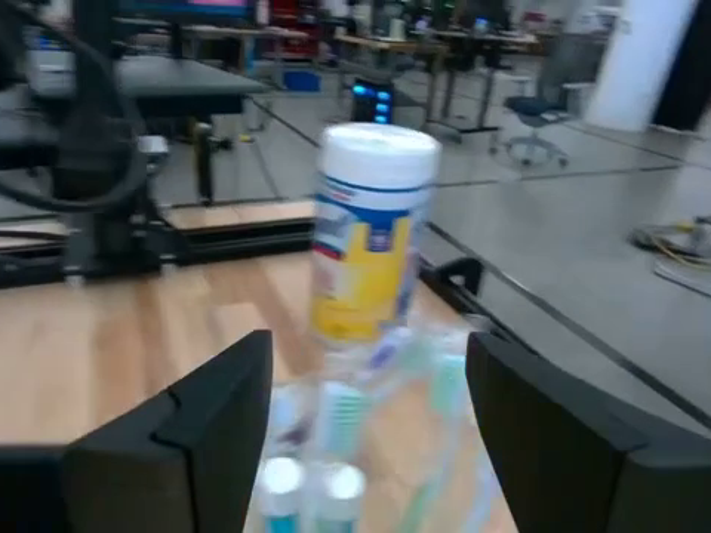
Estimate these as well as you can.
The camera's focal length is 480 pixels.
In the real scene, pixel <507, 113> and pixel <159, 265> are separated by five hundred fifty-nine centimetres, point to point.
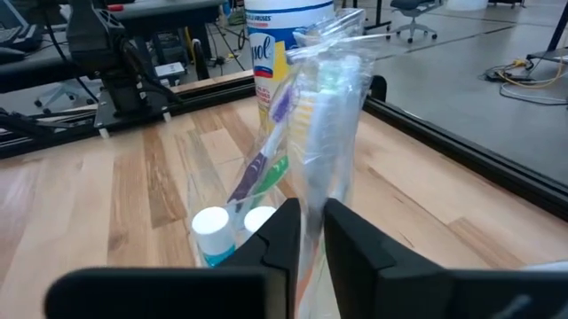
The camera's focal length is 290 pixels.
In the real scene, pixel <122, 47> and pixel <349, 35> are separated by forty-six centimetres, point to point.
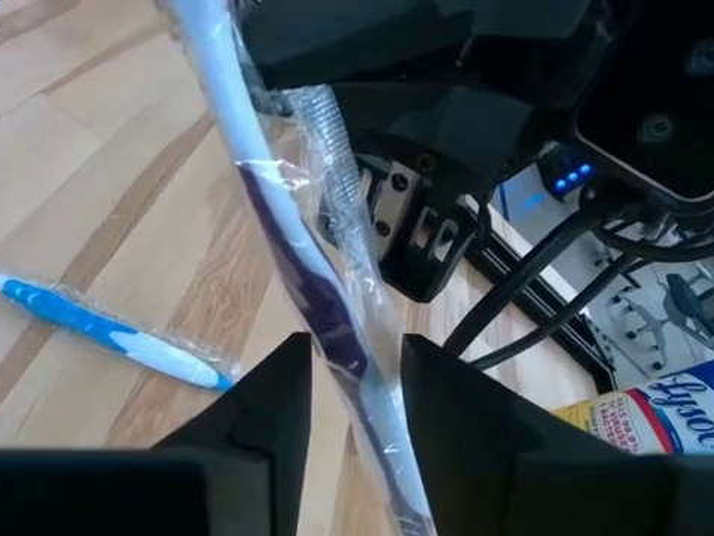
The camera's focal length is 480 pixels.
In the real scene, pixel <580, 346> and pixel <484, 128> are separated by sixty centimetres, point to point.
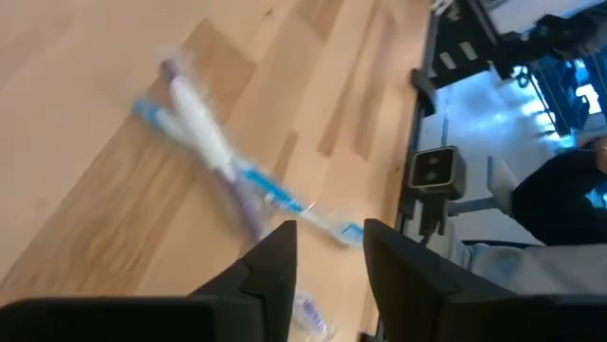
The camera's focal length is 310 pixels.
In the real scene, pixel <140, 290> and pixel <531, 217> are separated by eighty-seven centimetres, point to point.
